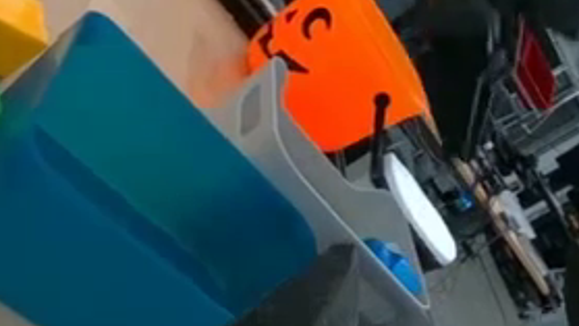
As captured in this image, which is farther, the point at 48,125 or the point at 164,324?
the point at 48,125

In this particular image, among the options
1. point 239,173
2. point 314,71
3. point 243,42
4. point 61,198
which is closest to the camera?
point 61,198

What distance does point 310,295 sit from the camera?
3.30 inches

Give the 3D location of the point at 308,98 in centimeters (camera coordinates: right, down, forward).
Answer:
(1.9, -6.0, 63.1)

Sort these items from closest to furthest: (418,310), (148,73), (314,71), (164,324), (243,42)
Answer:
1. (164,324)
2. (148,73)
3. (418,310)
4. (314,71)
5. (243,42)

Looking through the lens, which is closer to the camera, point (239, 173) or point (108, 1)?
point (239, 173)

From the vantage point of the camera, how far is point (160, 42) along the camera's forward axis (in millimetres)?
543

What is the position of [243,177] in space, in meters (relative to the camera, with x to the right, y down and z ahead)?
(-0.024, 0.008, 0.382)

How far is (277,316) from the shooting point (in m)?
0.078

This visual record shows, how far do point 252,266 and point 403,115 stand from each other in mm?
293

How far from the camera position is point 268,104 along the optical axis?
0.408m

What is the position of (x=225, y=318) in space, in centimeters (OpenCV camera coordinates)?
(-2.5, 6.3, 28.1)

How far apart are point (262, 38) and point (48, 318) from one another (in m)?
0.428

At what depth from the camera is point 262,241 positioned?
0.398 m

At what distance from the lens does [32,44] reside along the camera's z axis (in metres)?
0.351

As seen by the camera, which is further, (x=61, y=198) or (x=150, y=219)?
(x=150, y=219)

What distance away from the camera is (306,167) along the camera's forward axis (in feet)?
1.679

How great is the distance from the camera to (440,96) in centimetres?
42.6

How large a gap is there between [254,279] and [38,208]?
0.177m

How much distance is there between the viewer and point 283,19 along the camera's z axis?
64.8cm

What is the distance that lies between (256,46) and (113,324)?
16.73 inches

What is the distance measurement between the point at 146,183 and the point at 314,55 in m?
0.281

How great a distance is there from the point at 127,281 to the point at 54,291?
2.8 centimetres
